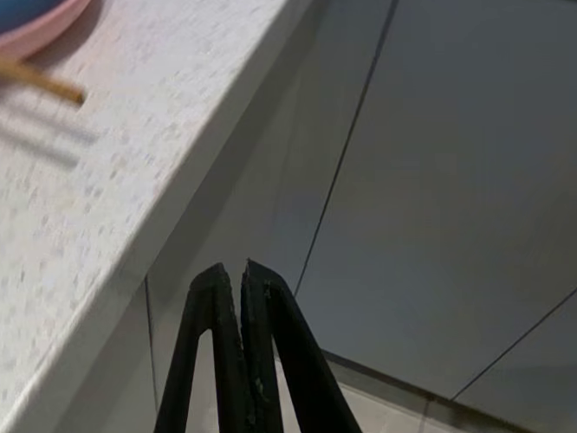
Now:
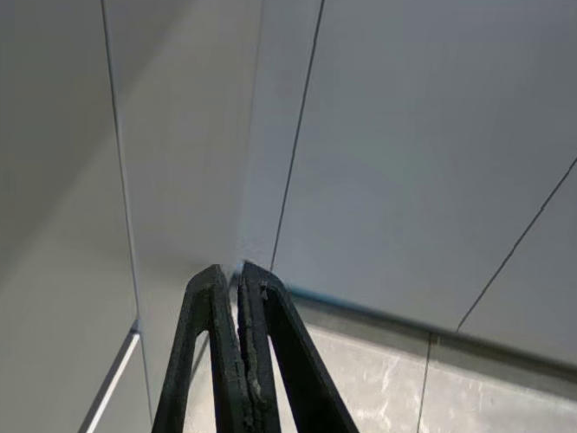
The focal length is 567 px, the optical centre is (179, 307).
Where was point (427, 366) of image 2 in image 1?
[423, 423]
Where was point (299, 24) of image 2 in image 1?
[324, 147]
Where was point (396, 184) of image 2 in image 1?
[405, 281]
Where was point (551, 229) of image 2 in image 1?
[545, 338]
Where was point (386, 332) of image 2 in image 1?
[388, 386]
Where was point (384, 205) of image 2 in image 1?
[392, 295]
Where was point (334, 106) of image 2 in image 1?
[352, 214]
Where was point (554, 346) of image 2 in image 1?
[542, 426]
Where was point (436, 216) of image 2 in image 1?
[440, 310]
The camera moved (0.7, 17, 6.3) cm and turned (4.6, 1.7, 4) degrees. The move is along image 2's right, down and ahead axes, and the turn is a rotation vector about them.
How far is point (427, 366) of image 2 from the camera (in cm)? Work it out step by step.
Match in image 1: (423, 423)
Lens distortion: small
Corrected for the turn = (423, 423) rotated by (-4.6, -1.7, -4) degrees = (417, 453)
Shift in y = 453 - 366 = 87 px
Pixels from centre = 453 - 307 = 146 px
Depth = (focal length * move down - pixels from centre * move ahead) / shift = (567 * 17 - 146 * 6.3) / 87 = (9639 - 919.8) / 87 = 8719.2 / 87 = 100.2 cm
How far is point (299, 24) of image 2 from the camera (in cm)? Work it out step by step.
Match in image 1: (324, 147)
Lens distortion: small
Corrected for the turn = (324, 147) rotated by (-4.6, -1.7, -4) degrees = (294, 187)
Shift in y = 187 - 24 = 163 px
Pixels from centre = 187 - 307 = -120 px
Depth = (focal length * move down - pixels from centre * move ahead) / shift = (567 * 17 - (-120) * 6.3) / 163 = (9639 - (-756)) / 163 = 10395 / 163 = 63.8 cm
